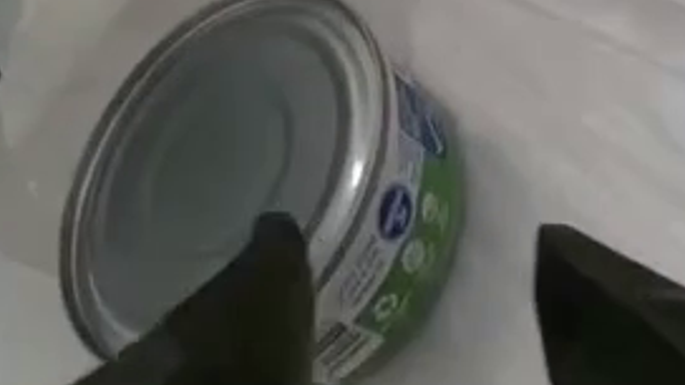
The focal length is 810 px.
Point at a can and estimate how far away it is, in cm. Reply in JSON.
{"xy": [265, 119], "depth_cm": 15.4}
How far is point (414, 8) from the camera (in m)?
0.200
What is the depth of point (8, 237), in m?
0.259
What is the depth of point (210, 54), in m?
0.174
